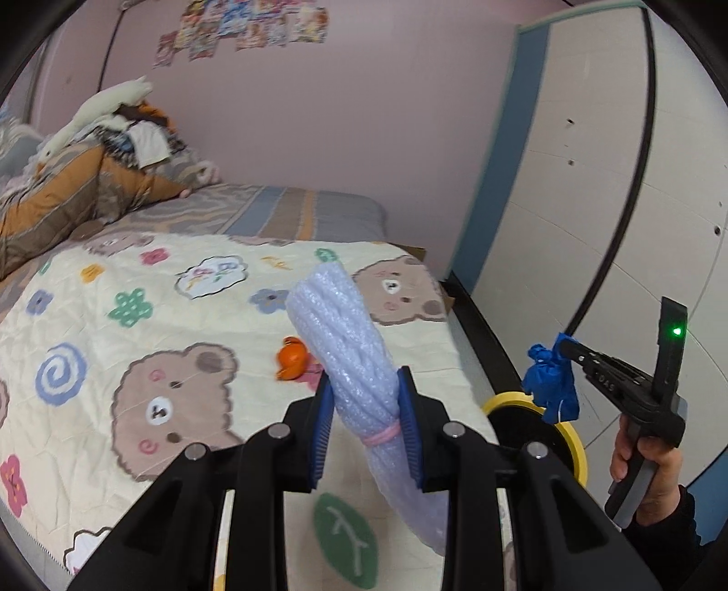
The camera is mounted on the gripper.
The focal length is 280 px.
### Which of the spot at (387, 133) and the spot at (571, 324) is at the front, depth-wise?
spot at (571, 324)

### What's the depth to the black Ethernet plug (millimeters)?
Not in view

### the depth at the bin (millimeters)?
399

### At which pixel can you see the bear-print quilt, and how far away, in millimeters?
(137, 318), 365 millimetres

